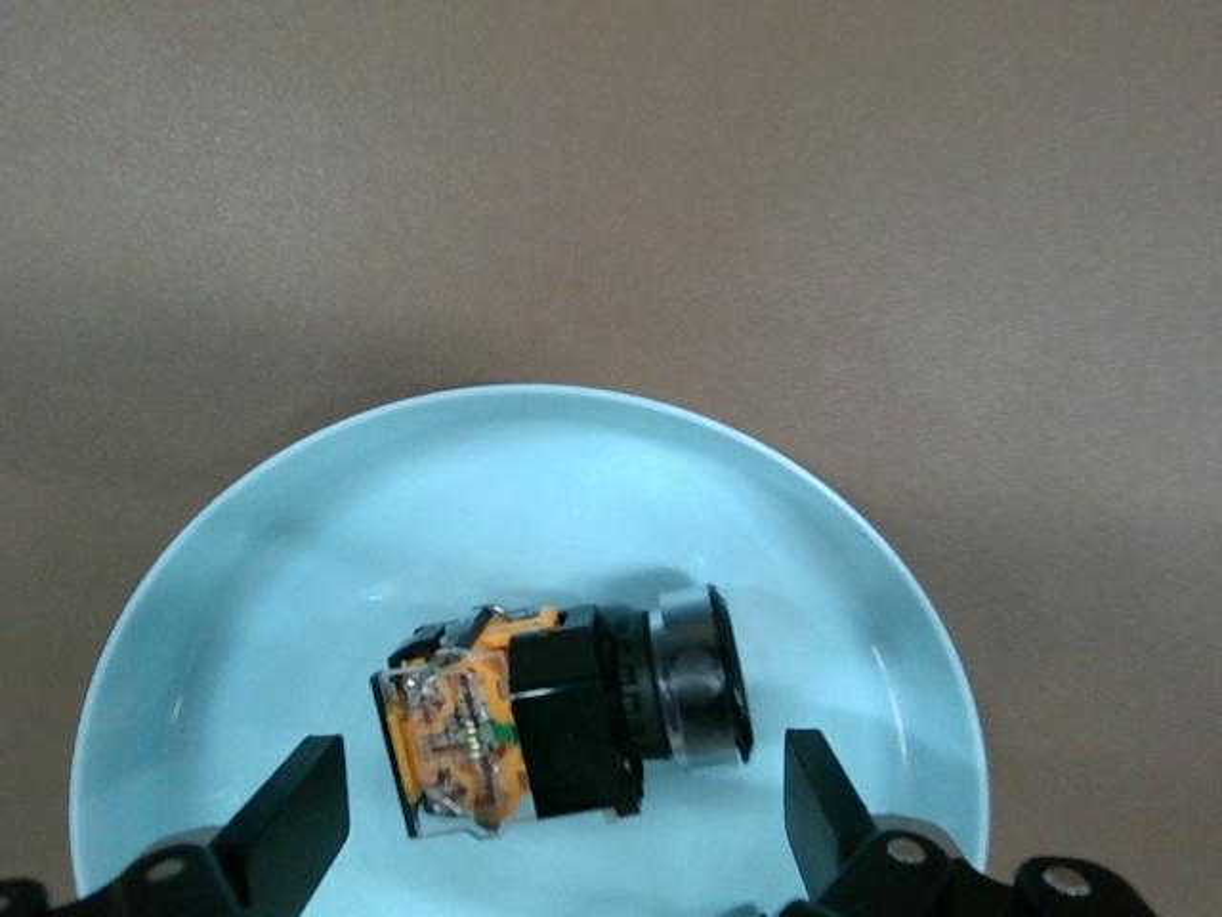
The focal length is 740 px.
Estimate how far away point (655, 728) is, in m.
0.14
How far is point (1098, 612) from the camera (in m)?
0.17
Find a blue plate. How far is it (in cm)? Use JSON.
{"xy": [426, 507], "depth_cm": 16.0}
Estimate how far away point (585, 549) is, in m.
0.16
